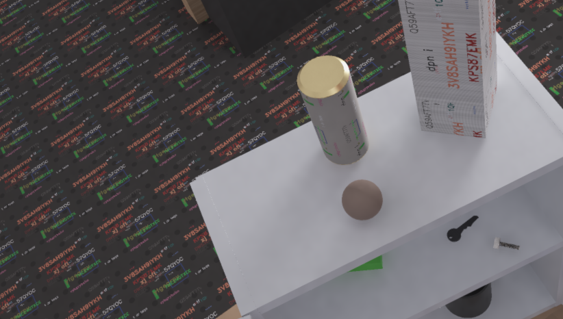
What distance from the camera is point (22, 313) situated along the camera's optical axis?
7.770 feet

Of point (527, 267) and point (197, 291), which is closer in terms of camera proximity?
point (527, 267)

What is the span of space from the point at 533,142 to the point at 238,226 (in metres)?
0.330

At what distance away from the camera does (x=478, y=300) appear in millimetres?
1079

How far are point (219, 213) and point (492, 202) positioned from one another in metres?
0.387

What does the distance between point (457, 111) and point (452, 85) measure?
44 millimetres

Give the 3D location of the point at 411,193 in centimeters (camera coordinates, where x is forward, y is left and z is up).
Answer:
(78.3, -13.8, -3.6)

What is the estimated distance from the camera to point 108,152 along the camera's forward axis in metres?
2.641

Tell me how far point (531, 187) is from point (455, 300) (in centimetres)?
22.3

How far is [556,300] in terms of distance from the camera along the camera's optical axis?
1.100 metres

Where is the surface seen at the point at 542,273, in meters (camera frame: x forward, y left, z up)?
(1.102, -0.392, -0.171)

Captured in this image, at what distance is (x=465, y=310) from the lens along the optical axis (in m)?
1.103

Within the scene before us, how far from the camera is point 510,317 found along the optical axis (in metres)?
1.113

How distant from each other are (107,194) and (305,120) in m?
0.730

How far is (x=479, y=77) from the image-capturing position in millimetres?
710

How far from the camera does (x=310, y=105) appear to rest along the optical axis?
737 millimetres

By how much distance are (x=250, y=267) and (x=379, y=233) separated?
14.2 cm

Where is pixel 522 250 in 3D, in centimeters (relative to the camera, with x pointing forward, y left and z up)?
(94.2, -30.9, -11.6)

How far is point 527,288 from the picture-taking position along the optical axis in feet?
3.708
